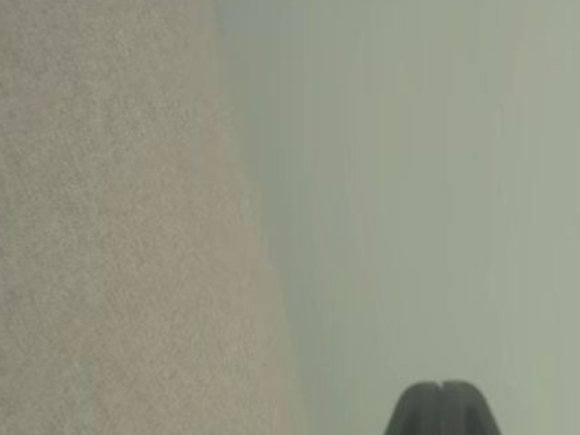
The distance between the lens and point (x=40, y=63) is 26.0 centimetres.
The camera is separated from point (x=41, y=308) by 23.8 centimetres.
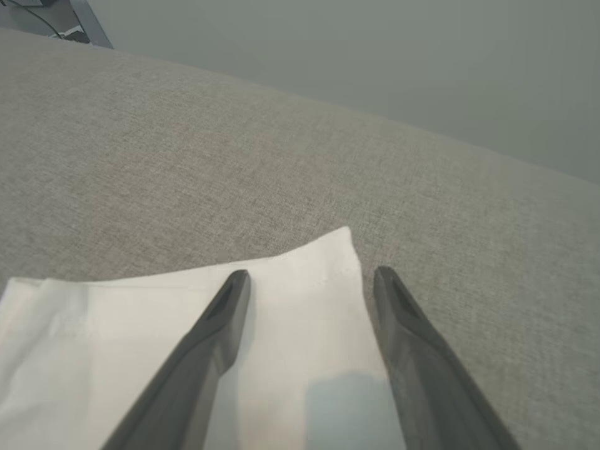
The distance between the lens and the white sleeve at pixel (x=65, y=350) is 11.0 centimetres.
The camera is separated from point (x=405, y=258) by 12.4 centimetres.
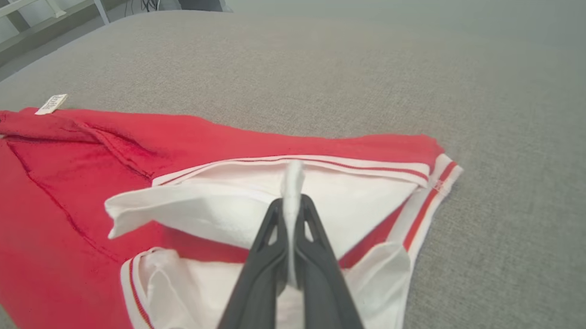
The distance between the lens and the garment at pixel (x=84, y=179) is 23.7 centimetres.
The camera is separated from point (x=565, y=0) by 45.3 centimetres.
